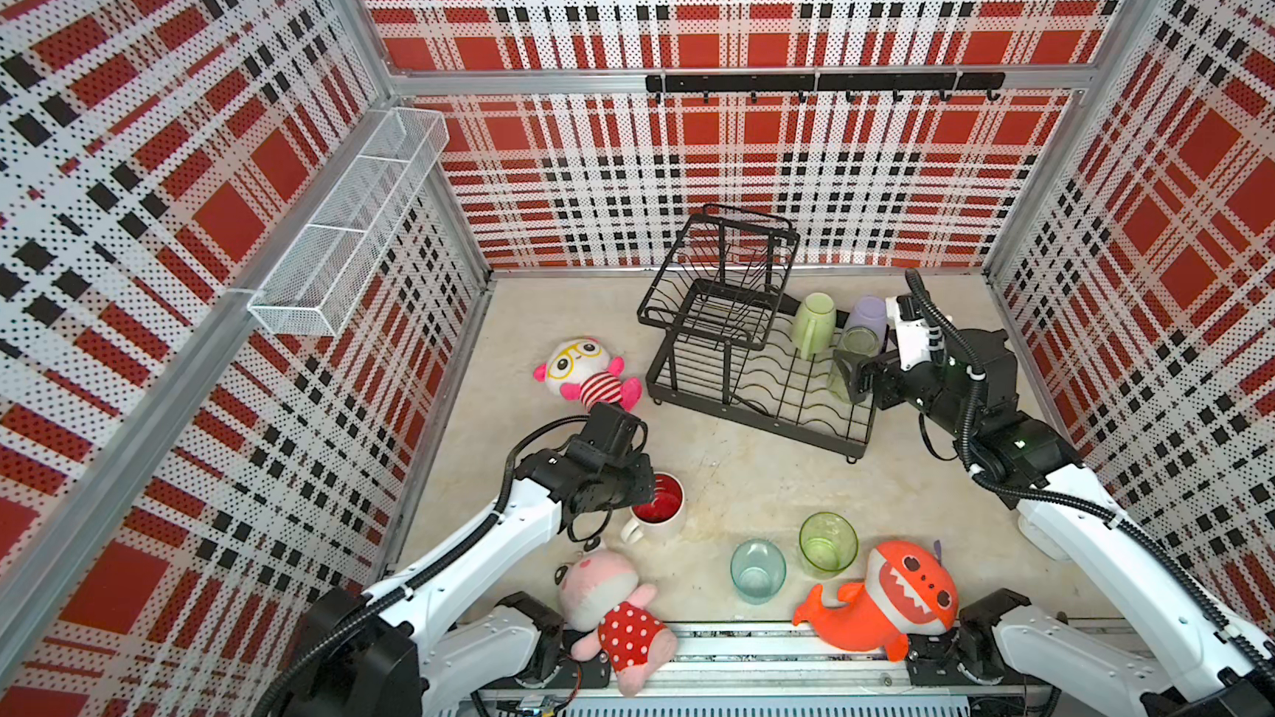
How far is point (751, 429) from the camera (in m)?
0.972
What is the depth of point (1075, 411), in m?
1.009
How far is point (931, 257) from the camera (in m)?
1.250
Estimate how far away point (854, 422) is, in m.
0.970
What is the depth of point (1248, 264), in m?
0.673
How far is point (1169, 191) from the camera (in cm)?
79.1
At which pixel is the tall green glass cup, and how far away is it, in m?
(851, 338), 0.916 m
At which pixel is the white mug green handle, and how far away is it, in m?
(813, 326), 0.991 m
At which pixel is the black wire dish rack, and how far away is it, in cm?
(729, 347), 81.3 cm
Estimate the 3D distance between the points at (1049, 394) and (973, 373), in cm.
68.7
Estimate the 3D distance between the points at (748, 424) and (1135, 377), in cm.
62.5
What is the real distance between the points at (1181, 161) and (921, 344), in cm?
51.0
